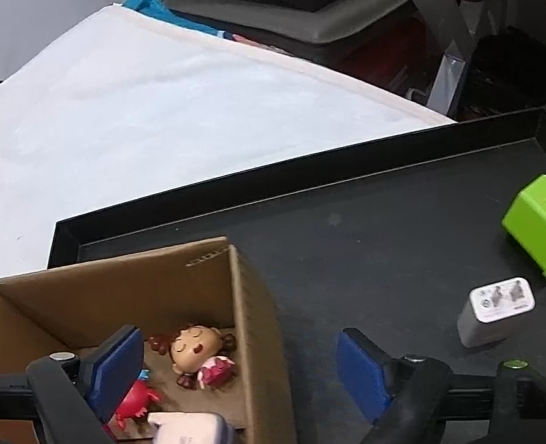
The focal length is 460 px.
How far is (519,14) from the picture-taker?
68.6cm

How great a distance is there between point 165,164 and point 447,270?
261 mm

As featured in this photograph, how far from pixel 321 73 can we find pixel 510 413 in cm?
40.0

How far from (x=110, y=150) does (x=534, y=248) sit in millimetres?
389

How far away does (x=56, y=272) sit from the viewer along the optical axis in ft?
0.743

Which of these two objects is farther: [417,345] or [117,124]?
[117,124]

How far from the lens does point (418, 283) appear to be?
0.957ft

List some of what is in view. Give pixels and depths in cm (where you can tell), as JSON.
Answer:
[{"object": "open cardboard box", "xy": [256, 311]}, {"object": "sleeping-girl figurine", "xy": [198, 351], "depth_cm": 25.4}, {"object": "white charger", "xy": [495, 311], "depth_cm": 22.6}, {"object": "red crab toy", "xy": [133, 400]}, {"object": "black tray", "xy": [379, 213], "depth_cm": 32.7}, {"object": "green adapter", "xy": [544, 222], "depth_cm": 24.7}]

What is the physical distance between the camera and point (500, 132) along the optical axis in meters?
0.325

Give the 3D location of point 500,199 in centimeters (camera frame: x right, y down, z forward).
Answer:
(17.0, -1.7, 31.1)

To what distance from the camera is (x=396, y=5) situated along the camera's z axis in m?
0.566

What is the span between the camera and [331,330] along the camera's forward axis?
11.28 inches

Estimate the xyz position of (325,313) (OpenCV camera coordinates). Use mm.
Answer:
(34, 59, 294)

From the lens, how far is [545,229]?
24.6cm

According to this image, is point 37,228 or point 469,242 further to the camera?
point 37,228

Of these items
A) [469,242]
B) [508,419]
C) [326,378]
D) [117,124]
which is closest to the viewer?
[508,419]

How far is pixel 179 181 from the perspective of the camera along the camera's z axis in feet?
1.286

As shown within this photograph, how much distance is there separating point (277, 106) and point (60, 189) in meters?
0.231
